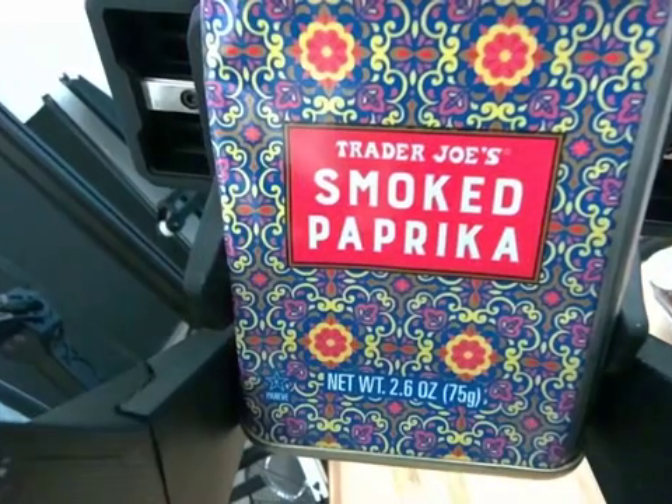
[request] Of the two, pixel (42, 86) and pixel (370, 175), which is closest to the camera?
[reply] Pixel (370, 175)
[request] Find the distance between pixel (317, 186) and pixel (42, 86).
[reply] 187.0 inches
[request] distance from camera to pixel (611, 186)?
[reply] 2.3 inches
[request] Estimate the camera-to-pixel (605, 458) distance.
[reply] 3.1 inches
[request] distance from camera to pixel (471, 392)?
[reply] 3.0 inches
